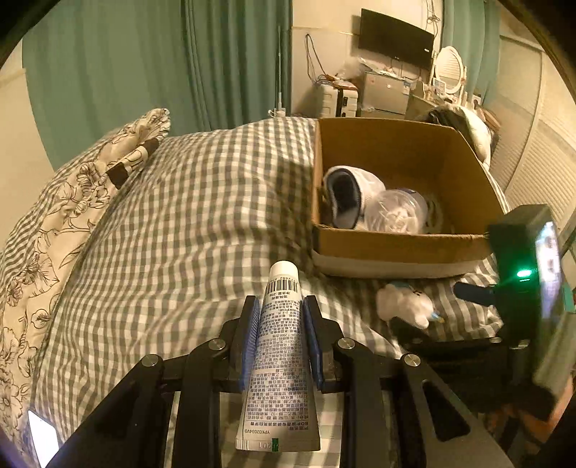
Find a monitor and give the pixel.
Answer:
[395, 37]

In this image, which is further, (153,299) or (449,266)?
(153,299)

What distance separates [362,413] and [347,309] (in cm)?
16.8

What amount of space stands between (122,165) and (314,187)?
1.107ft

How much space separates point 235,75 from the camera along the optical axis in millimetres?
1489

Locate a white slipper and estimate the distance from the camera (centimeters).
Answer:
(349, 194), 18.4 centimeters

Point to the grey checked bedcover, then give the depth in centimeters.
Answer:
(180, 215), 27.0 centimeters

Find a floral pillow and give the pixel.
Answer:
(72,202)

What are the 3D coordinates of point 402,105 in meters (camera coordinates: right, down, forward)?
(0.964, -1.101, 1.276)

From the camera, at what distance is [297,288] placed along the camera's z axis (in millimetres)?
127

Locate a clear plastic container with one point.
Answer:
[395,212]

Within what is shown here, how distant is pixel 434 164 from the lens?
0.881ft

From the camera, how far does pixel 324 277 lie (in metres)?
0.236

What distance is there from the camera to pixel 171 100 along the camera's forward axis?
4.097ft

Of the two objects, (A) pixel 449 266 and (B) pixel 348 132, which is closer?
(A) pixel 449 266

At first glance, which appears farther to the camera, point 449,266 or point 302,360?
point 449,266

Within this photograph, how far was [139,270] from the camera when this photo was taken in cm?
25.3

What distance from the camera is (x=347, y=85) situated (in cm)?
121.2

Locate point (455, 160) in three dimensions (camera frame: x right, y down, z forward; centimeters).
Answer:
(25.5, -12.3, 22.7)

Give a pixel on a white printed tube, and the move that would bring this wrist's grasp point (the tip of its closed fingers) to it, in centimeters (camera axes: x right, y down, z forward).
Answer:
(279,345), offset (0.0, 0.9, -3.9)

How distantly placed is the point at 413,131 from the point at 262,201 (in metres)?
0.230

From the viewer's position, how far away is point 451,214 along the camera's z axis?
251 mm

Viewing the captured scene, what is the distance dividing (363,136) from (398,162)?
0.074 metres
